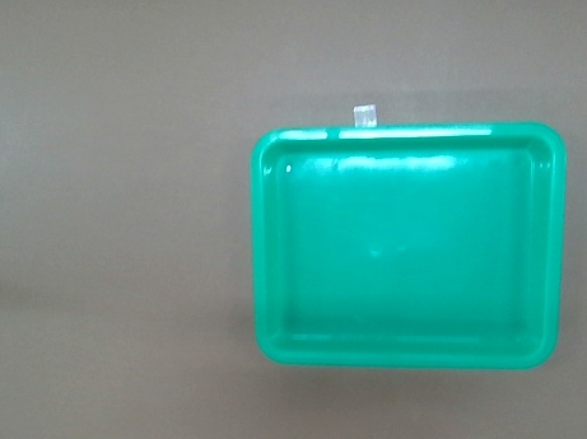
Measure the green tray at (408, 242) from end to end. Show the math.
Actual size ~ 33.0 cm
Opposite edges: (254, 246), (560, 246)
Size in pixels = 560 - 254 = 306 px
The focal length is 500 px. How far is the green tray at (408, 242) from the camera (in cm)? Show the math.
Distance = focal length * actual size / size in pixels = 500 * 33.0 / 306 = 53.9 cm
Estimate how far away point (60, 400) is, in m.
0.64
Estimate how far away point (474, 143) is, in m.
0.53
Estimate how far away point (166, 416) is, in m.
0.62
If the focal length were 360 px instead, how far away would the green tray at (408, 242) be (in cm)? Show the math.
Distance = focal length * actual size / size in pixels = 360 * 33.0 / 306 = 38.8 cm
